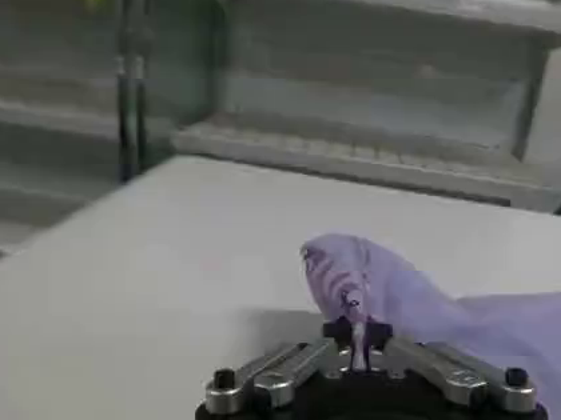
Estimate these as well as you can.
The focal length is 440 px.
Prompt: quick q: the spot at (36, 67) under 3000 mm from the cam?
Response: yes

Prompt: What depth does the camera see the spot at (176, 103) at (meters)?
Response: roughly 1.090 m

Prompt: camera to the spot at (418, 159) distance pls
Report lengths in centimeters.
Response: roughly 107.8 cm

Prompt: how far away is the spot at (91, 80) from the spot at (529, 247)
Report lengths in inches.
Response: roughly 53.7 in

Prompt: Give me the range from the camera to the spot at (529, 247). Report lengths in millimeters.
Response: roughly 467 mm

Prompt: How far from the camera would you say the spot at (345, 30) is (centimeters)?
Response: roughly 123.7 cm

